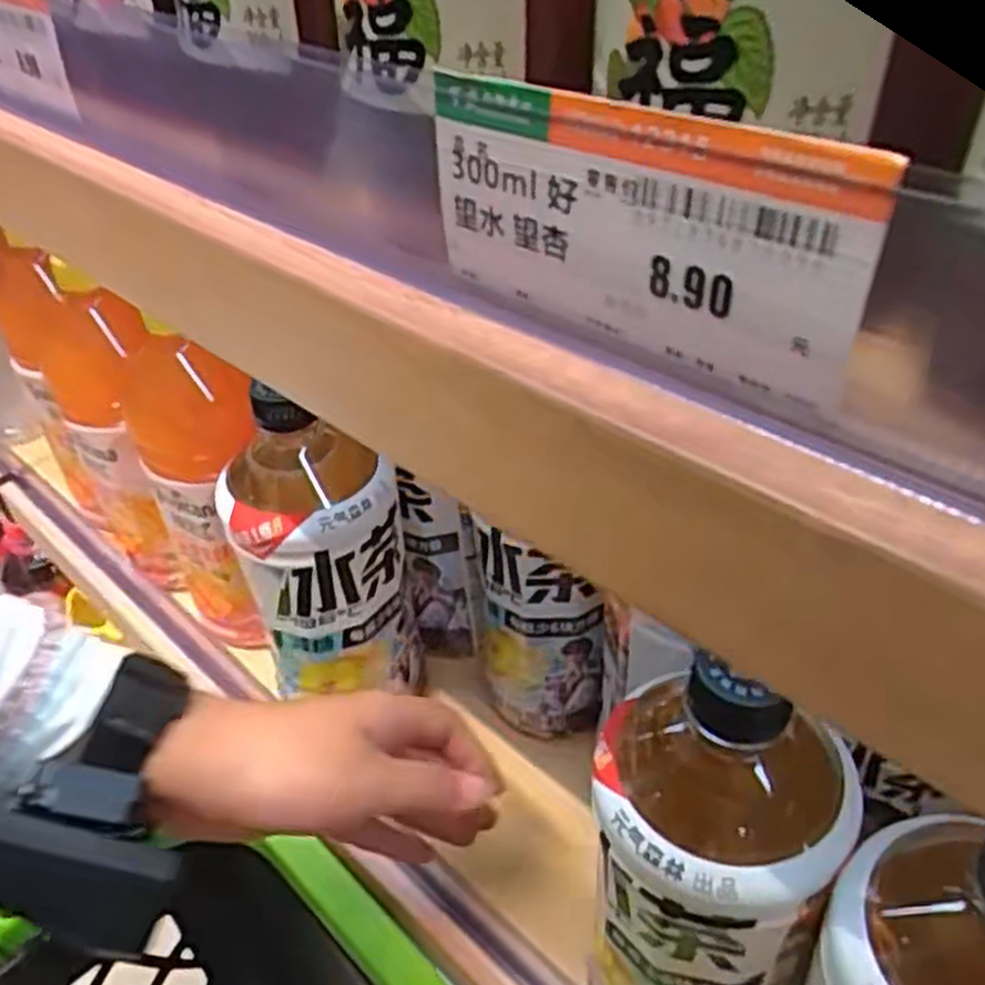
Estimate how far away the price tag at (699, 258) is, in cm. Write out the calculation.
Endpoints: (439, 187), (872, 285)
Physical size ≈ 7.1 cm
Size in the image = √((872 - 439)² + (285 - 187)²) = 444 px
Focal length ≈ 880 px
Distance = focal length × physical size / size in the image = 880 × 7.1 / 444 = 14.1 cm
